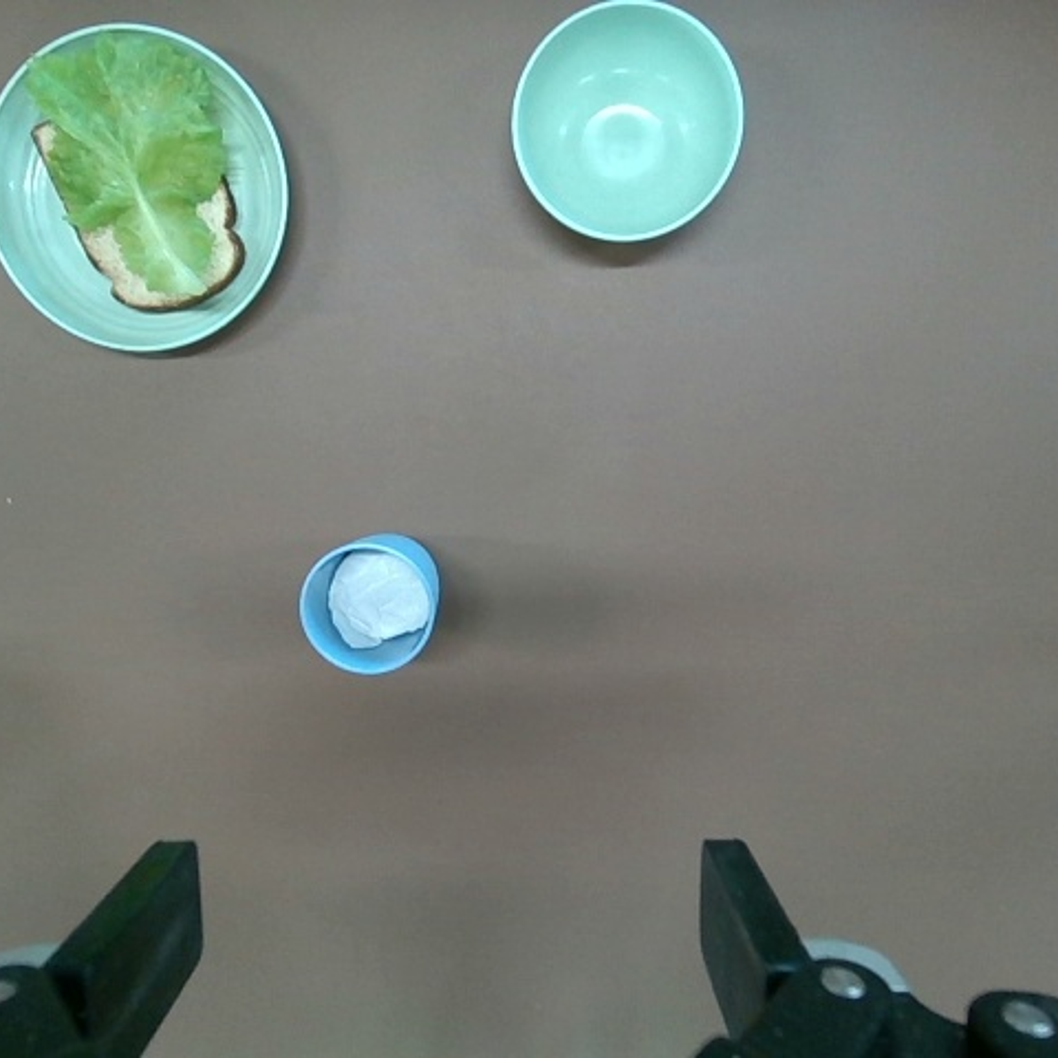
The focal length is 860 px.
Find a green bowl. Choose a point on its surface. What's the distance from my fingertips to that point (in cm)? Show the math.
Where the fingertips would meet: pixel (453, 861), depth ≈ 16.4 cm
Green bowl: pixel (629, 111), depth ≈ 54.0 cm
Ahead = object depth - fingertip depth = 54.0 - 16.4 = 37.6 cm
Right of the fingertips ≈ 8.8 cm
Down from the fingertips ≈ -33.4 cm
Total distance = √(ahead² + right² + down²) = √(37.6² + 8.8² + (-33.4)²) = 51.1 cm
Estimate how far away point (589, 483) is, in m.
0.59
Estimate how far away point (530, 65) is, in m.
0.51
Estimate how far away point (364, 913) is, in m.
0.65
